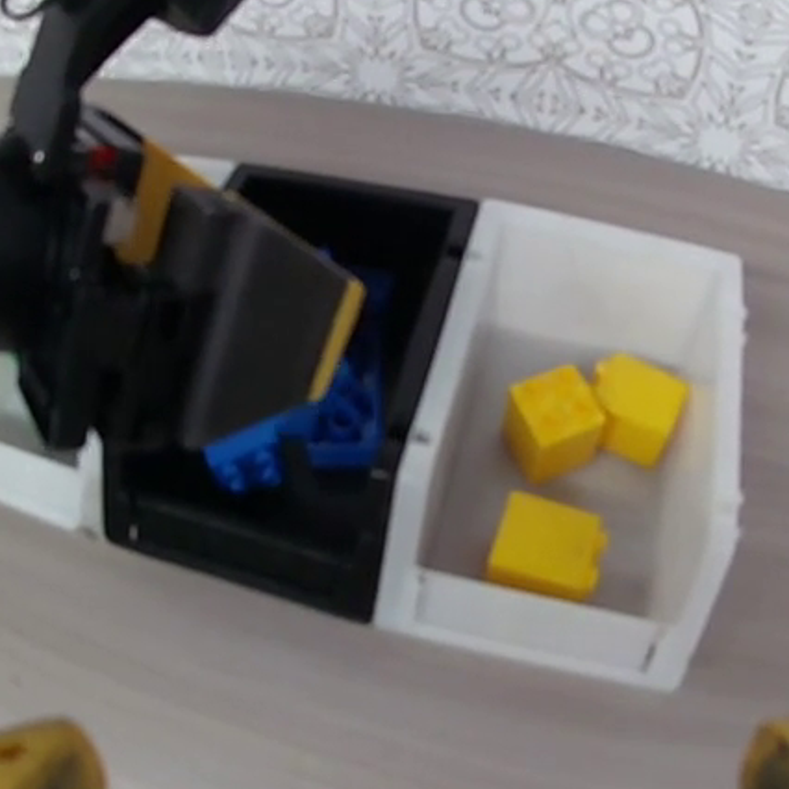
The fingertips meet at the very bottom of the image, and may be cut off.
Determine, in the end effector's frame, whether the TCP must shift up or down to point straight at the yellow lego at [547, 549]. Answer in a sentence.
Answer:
For pointing at the yellow lego at [547, 549], the required vertical shift in the tool frame is down.
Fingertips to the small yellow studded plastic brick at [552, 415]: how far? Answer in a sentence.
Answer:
The gap from the gripper tips to the small yellow studded plastic brick at [552, 415] is around 23.9 cm.
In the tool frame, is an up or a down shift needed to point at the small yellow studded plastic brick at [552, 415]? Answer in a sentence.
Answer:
To aim directly at the small yellow studded plastic brick at [552, 415], the end effector must shift, in its own frame, down.
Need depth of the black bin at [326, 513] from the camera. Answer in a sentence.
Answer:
The black bin at [326, 513] lies at roughly 33.8 cm from the camera.
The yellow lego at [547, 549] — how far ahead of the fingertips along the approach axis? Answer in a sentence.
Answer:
Depth-wise, along the approach, the yellow lego at [547, 549] lies in front of the fingers by 17.9 cm.
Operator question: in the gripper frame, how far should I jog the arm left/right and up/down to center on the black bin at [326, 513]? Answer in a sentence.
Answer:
The alignment correction needed for the black bin at [326, 513] in the tool frame is 4.9 cm left and 11.8 cm down.
